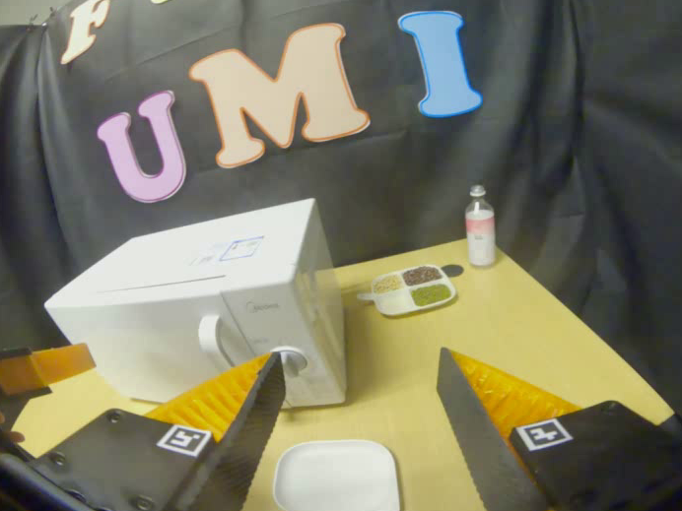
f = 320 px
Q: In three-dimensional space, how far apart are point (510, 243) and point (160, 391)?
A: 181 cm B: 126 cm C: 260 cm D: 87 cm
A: D: 87 cm
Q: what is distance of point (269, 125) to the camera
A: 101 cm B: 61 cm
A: B: 61 cm
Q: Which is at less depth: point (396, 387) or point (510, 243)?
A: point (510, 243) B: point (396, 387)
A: B: point (396, 387)
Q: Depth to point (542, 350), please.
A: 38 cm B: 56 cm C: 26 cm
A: A: 38 cm
